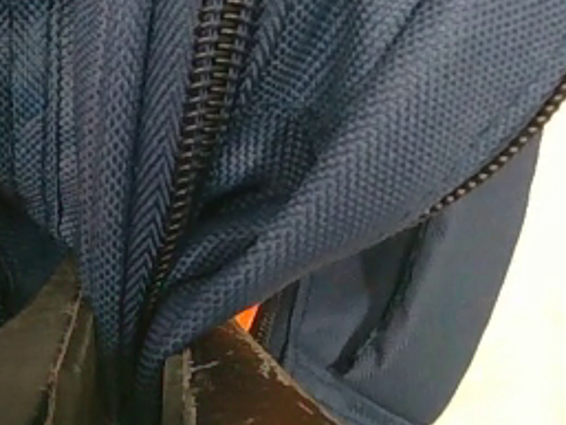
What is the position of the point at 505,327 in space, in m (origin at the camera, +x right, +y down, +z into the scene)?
(0.075, 0.039, 0.308)

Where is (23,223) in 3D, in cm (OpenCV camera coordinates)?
(-4.4, 0.2, 14.0)

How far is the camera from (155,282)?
11.7cm

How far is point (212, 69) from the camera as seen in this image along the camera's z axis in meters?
0.115

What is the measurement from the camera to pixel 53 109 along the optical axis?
0.133m

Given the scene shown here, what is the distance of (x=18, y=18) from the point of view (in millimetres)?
129

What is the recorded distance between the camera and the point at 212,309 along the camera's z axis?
4.52 inches

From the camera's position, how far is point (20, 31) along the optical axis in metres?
0.130

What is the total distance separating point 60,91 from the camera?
0.132m

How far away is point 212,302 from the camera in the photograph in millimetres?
114

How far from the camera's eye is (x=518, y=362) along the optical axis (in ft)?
1.021
